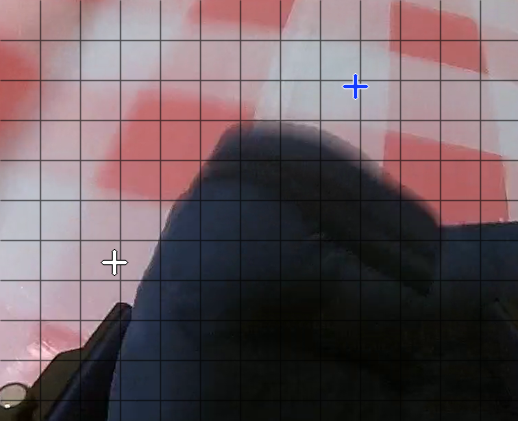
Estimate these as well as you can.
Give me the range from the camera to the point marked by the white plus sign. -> About 15.2 centimeters
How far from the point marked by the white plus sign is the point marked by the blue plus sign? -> About 13.3 centimeters
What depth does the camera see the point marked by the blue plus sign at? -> About 19.2 centimeters
